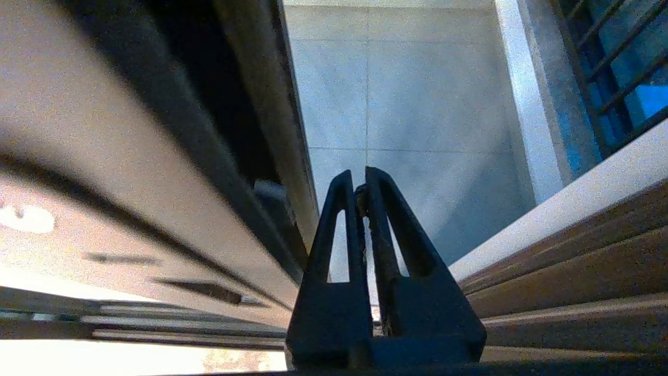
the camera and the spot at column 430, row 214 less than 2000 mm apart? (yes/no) yes
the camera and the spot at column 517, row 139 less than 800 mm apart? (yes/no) no
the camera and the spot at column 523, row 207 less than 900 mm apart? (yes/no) no
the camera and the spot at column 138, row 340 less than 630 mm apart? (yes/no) no
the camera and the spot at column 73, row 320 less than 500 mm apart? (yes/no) no
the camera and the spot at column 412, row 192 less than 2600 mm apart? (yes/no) yes
